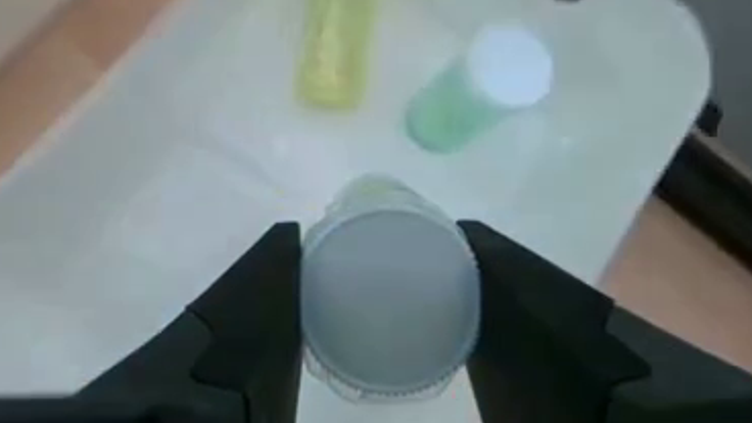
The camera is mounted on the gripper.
Pushing the white cap seen at x=509, y=60 leftward: does that bring it nearer the image centre? Format: JSON
=> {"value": "yes"}
Suppose the white cap seen at x=509, y=60 is dragged straight away from the yellow bottle seen at x=332, y=70. Which way does it move in the camera's view, right or left? Format: JSON
=> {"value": "right"}
Sweeping a ruler's edge top-to-bottom across the picture, which object does it meet first, the round cap seen at x=391, y=274 or the white cap seen at x=509, y=60? Format: JSON
=> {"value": "the white cap"}
With focus locked on the white cap seen at x=509, y=60, does the round cap seen at x=391, y=274 sit in front of the focus or behind the focus? Format: JSON
=> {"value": "in front of the focus"}
If the white cap seen at x=509, y=60 were picked up and set down right beside the round cap seen at x=391, y=274, would it have moved mostly away from the camera or toward the camera? Format: JSON
=> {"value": "toward the camera"}
If objects in the photo were listed from top to bottom, which of the round cap seen at x=391, y=274 or the yellow bottle seen at x=332, y=70 would come later? Format: JSON
=> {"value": "the round cap"}
